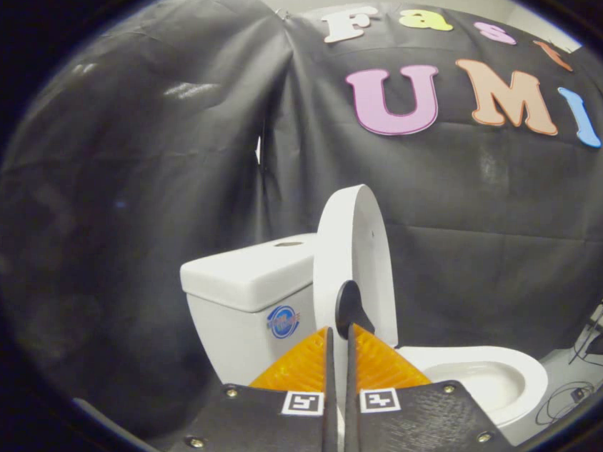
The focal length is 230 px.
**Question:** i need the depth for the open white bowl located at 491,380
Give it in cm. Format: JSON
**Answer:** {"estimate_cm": 25.9}

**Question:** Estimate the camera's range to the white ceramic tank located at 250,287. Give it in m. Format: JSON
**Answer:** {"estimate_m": 0.178}

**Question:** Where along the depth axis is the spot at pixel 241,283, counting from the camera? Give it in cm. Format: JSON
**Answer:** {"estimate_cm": 17.9}

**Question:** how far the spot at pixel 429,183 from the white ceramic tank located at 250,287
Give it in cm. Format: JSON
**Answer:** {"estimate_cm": 64.1}

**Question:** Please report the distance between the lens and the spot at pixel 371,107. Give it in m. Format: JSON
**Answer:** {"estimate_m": 0.683}

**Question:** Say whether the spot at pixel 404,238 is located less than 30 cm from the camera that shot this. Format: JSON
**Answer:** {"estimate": false}

